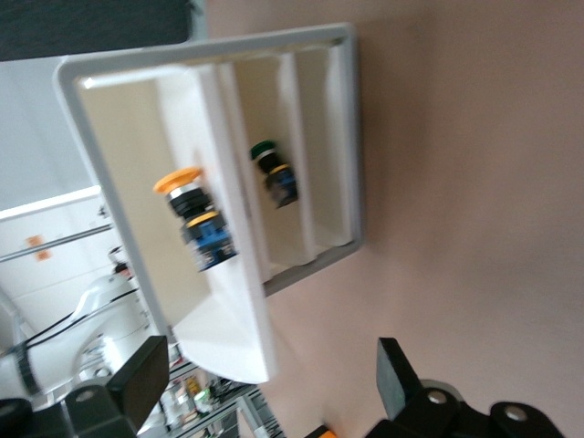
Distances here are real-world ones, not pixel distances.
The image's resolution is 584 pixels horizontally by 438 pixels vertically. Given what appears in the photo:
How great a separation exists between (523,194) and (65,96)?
0.367 metres

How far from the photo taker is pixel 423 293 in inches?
16.90

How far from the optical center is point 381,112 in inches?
15.45

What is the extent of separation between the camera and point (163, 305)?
373 mm

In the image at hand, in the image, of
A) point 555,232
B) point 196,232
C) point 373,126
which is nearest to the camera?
point 196,232

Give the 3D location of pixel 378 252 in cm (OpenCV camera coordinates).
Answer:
(11.3, 4.0, 47.9)

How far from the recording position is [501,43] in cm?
26.8

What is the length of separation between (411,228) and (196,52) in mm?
290

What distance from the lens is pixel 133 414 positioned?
119mm

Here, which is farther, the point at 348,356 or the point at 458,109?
the point at 348,356

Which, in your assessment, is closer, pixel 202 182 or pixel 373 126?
pixel 202 182

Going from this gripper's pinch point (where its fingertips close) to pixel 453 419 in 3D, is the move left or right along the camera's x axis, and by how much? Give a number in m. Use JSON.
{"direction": "right", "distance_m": 0.054}

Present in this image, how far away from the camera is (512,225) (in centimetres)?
30.7

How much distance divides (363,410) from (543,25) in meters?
0.653

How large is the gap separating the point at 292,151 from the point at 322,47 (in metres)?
0.116

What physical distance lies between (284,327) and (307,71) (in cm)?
66.5

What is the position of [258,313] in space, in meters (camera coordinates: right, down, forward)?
(-0.028, 0.071, 0.276)

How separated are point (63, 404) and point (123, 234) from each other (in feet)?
0.756

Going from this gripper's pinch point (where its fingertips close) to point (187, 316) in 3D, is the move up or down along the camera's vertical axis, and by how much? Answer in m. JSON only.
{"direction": "down", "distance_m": 0.041}

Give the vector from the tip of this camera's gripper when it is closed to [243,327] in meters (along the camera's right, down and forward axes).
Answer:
(-0.039, 0.037, 0.173)

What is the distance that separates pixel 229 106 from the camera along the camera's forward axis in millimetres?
337

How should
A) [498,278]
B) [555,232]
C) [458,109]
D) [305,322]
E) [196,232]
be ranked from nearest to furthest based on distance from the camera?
[196,232] → [555,232] → [458,109] → [498,278] → [305,322]

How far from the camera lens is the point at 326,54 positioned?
15.40 inches

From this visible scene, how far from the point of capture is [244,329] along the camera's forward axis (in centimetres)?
33.5

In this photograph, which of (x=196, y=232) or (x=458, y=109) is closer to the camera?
(x=196, y=232)

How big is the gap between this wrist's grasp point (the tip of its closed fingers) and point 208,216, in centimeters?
13.1

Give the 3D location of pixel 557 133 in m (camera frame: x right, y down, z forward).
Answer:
(0.192, -0.065, 0.256)
